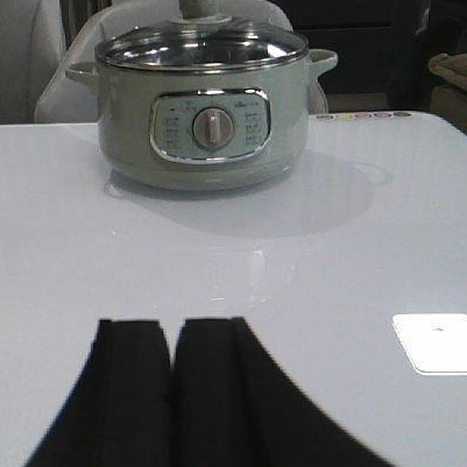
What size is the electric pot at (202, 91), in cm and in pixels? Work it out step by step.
Physical span ≈ 25.4 cm
Edge pixels: (97, 47), (301, 149)
Span in pixels = √((301 − 97)² + (149 − 47)²) = 228 px
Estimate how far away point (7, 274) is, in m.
0.497
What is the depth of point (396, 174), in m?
0.664
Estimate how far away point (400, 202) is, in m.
0.596
